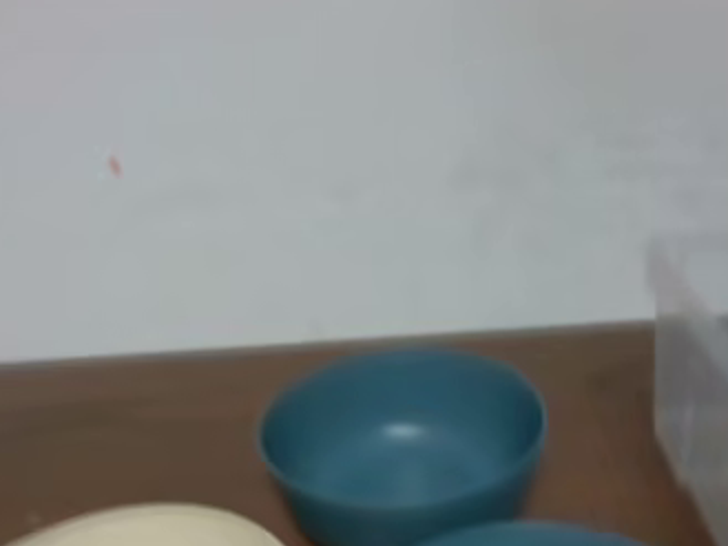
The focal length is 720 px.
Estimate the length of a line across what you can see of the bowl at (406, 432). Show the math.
Physical span ≈ 15.8 cm
Opposite edges: (284, 490), (540, 398)
Span in pixels = √((540 - 284)² + (490 - 398)²) = 272 px
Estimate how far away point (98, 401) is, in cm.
56.4
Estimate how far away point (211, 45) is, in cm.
51.5
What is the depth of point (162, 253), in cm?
58.6
